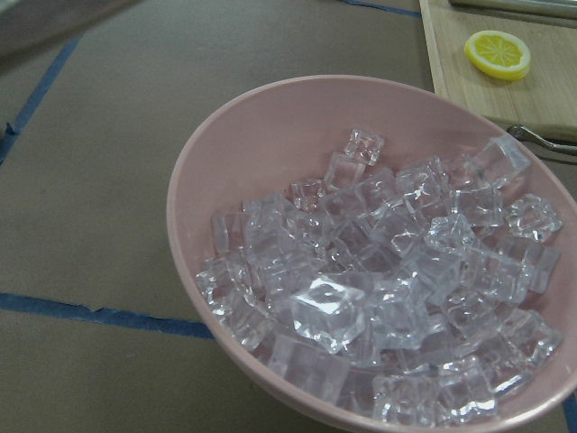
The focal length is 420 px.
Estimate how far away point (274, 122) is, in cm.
24.4
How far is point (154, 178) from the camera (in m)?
0.308
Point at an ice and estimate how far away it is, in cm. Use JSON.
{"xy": [532, 216], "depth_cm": 23.0}
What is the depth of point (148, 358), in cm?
23.9
